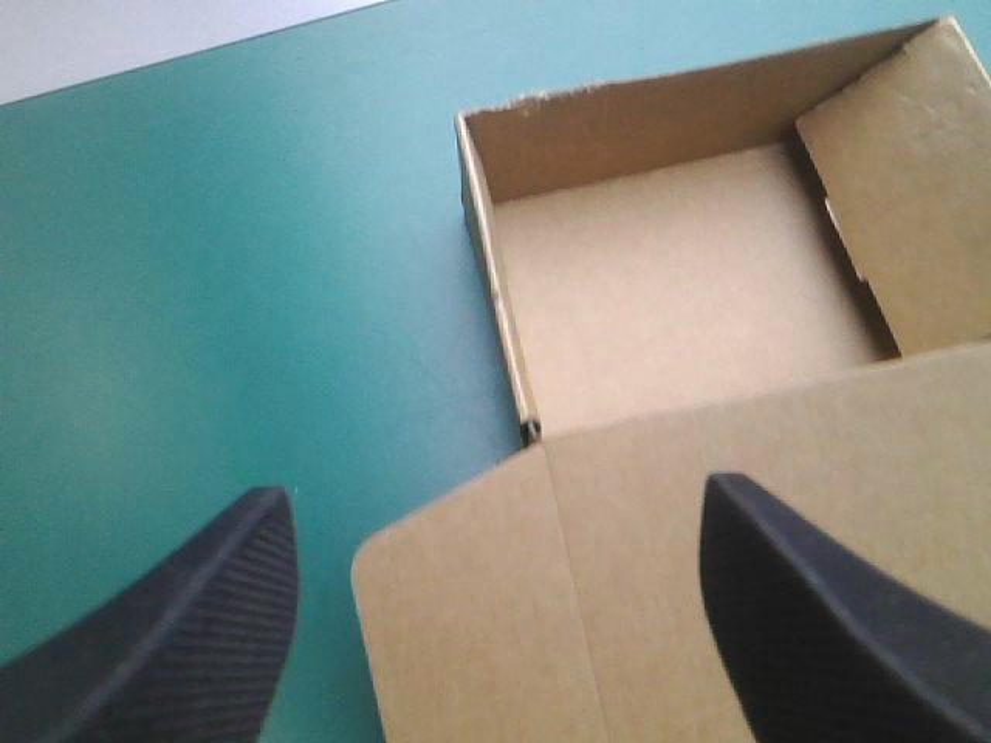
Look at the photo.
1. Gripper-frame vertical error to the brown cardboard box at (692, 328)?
It's 0.090 meters down.
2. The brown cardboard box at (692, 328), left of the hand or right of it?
Right, judging by the image.
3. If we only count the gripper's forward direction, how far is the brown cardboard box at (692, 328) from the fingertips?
0.333 meters or so.
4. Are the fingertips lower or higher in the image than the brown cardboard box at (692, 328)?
The fingertips are lower in the image.
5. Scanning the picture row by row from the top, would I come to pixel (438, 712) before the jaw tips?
No.
